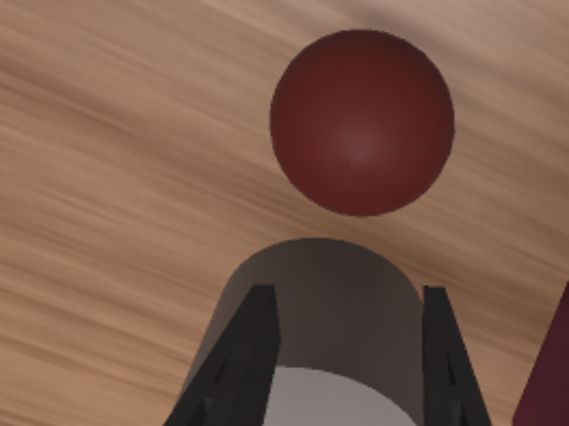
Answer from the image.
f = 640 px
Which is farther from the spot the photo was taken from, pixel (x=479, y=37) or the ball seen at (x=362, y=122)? pixel (x=479, y=37)
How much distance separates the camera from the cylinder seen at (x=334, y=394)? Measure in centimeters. about 14 centimeters
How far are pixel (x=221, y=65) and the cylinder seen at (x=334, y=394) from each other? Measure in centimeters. about 8 centimeters
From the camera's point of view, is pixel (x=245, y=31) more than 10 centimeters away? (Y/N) Y
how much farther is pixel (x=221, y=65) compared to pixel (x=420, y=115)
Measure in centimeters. about 4 centimeters
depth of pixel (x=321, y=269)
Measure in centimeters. about 17 centimeters
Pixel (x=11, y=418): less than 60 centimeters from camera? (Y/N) Y
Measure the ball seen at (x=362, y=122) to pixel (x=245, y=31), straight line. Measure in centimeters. about 5 centimeters
